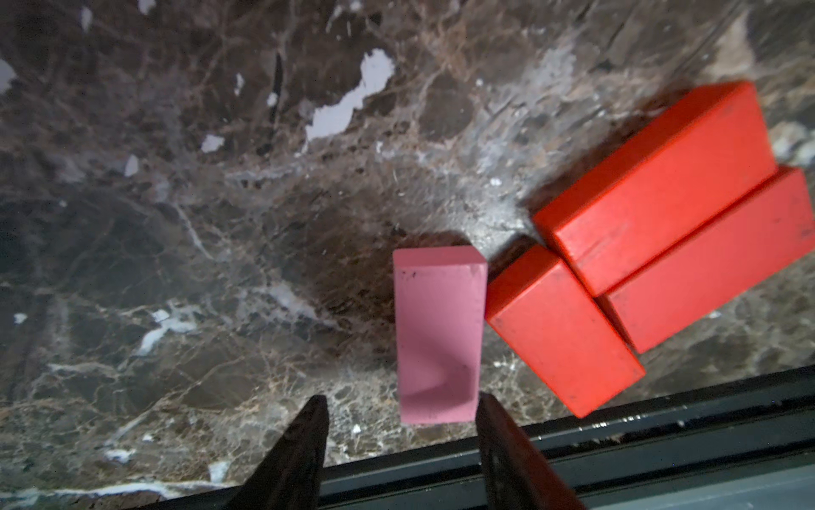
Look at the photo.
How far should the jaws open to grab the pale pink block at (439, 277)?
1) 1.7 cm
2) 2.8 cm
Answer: 2)
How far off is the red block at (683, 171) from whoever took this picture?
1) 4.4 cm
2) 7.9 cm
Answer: 2)
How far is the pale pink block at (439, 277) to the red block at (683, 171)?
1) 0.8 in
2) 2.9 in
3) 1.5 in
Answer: 2)
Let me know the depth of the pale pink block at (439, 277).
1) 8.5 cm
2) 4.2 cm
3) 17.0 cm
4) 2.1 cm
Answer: 1)
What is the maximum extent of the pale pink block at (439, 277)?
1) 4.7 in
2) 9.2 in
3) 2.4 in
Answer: 3)
